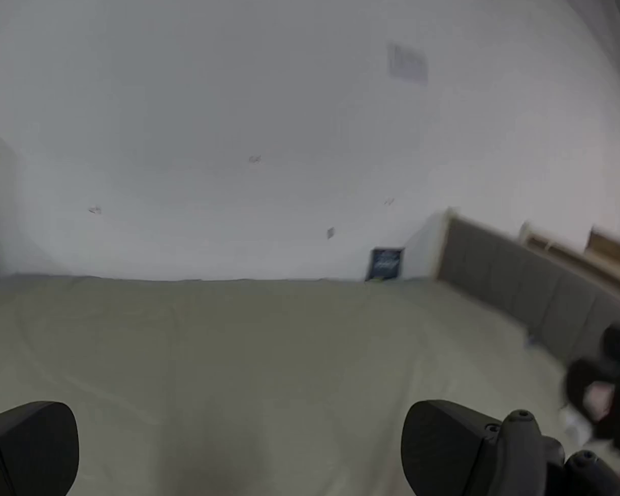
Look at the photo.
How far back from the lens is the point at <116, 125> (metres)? I'd say 0.864 metres.
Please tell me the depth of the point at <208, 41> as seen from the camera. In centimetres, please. Looks like 89.2 centimetres.
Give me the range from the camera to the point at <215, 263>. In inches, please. Estimated at 44.8 inches.
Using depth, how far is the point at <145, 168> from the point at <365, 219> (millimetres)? approx 950 millimetres
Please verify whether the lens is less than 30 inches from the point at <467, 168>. no
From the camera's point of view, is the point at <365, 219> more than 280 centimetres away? no
